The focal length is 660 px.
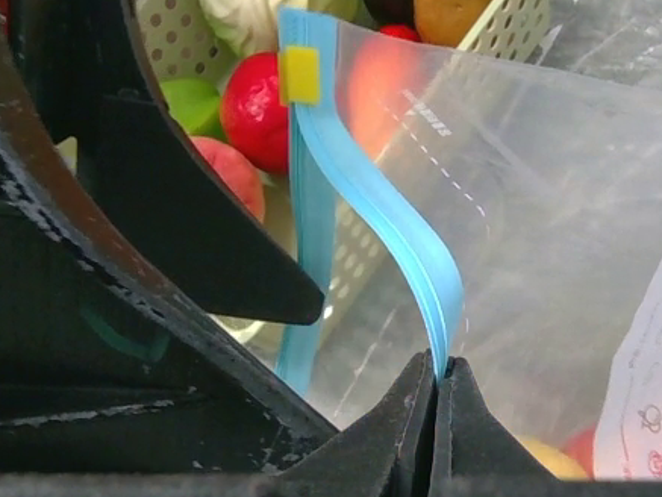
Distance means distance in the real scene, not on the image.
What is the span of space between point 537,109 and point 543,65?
44 millimetres

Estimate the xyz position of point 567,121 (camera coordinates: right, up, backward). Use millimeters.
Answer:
(143, 77, -384)

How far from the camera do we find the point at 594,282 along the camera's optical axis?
34.9 cm

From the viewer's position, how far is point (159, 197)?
0.221 meters

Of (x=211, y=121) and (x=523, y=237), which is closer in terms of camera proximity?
(x=523, y=237)

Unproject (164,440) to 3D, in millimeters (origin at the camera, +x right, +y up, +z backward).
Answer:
(-32, -38, -137)

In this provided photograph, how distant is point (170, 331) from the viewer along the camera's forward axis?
5.14 inches

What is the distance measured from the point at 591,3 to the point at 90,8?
1.097ft

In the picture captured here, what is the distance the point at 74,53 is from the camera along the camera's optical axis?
0.204 meters

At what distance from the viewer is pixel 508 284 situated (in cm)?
36.8

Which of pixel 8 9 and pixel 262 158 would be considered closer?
pixel 8 9

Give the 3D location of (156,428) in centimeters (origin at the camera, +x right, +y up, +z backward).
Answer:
(-3.3, -3.5, -13.6)

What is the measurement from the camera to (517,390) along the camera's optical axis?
1.130 ft

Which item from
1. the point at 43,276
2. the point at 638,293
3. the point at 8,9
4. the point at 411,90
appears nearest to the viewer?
the point at 43,276

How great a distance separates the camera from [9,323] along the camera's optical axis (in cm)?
12.7

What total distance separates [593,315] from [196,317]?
0.272m

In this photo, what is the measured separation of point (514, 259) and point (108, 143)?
23.6 cm

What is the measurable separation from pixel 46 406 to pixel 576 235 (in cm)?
30.5

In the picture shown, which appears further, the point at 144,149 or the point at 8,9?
the point at 144,149

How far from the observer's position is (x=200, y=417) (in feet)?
0.451

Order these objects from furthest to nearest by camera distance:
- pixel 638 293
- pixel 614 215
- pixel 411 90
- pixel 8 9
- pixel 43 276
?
pixel 411 90 → pixel 614 215 → pixel 638 293 → pixel 8 9 → pixel 43 276

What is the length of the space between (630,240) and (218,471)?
0.941 feet

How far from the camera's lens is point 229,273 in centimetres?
23.0
